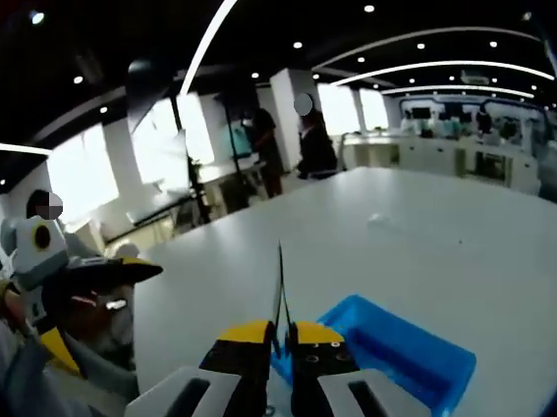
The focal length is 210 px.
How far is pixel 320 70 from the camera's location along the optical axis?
11.614 ft

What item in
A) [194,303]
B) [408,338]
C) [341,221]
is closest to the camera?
[408,338]

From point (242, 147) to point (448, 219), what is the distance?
168.0 cm

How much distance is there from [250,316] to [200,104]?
420.1 cm

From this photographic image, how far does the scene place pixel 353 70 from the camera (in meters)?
3.71

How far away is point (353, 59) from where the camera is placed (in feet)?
11.07

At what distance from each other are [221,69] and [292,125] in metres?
1.68

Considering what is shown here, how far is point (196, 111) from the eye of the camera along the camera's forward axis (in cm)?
353.9

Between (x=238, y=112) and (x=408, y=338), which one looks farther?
(x=238, y=112)

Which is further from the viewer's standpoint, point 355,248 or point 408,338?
point 355,248

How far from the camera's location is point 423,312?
0.20 m

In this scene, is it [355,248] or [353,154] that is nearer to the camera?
[355,248]

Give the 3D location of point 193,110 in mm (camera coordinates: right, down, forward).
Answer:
(-1659, -1938, 3502)

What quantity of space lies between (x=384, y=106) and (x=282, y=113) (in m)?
3.49

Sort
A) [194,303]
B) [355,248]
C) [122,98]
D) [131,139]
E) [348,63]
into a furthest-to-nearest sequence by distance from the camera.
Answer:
[348,63] → [131,139] → [122,98] → [355,248] → [194,303]

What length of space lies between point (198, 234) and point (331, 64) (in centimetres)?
445.2

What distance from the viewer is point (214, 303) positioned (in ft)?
1.06

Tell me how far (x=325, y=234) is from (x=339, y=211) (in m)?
0.14

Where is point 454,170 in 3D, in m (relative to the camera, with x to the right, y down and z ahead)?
(1.934, -0.456, 1.660)

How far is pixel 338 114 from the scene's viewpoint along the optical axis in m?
4.52

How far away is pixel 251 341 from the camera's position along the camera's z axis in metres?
0.07

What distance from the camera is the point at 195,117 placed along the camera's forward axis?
11.691 ft

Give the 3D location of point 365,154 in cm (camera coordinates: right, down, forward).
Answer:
(135.6, -85.4, 296.9)
